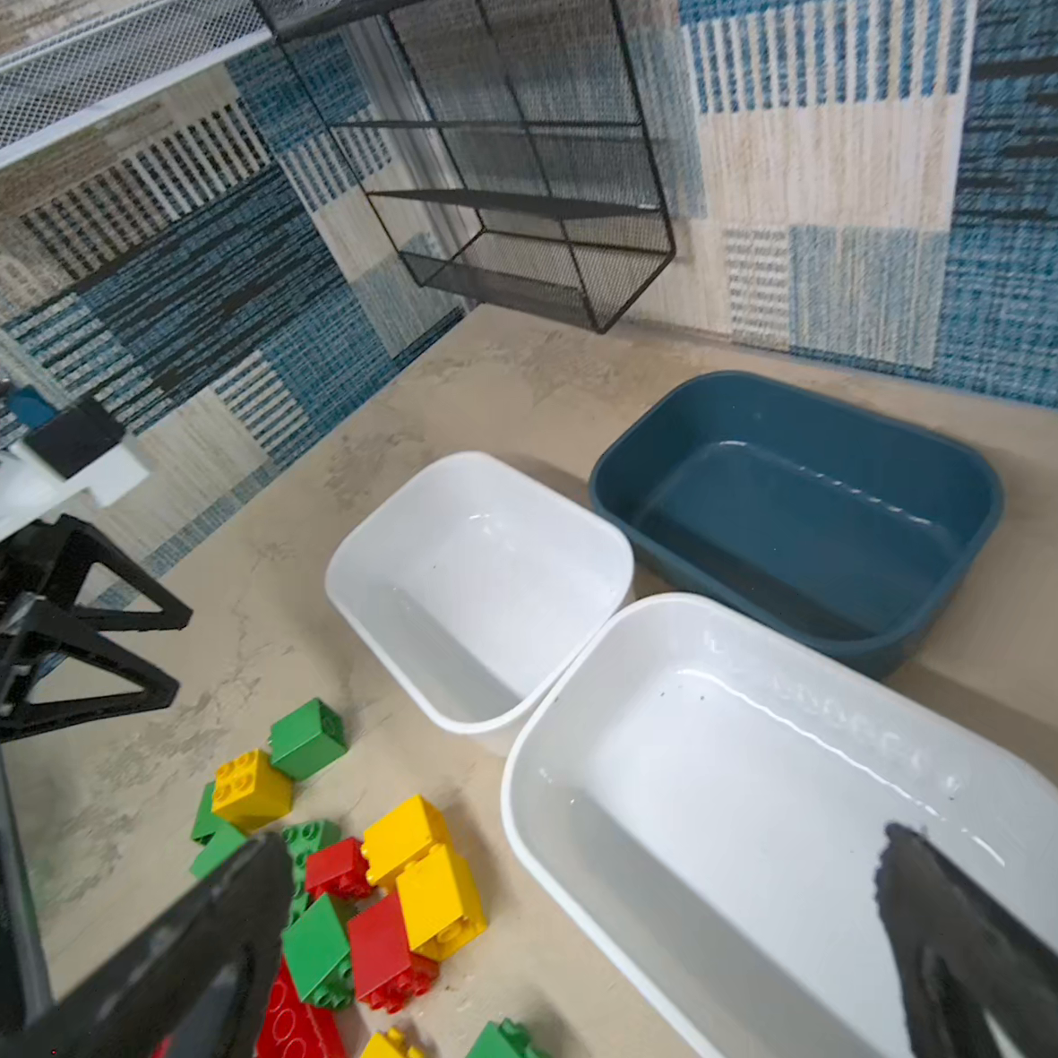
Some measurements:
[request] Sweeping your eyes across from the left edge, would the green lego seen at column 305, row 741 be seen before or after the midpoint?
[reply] Before.
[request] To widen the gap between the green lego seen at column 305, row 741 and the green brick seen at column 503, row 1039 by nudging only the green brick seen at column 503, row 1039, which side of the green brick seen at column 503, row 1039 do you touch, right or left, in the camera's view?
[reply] Left.
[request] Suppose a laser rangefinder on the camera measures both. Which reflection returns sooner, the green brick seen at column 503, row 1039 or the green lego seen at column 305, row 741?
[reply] The green brick.
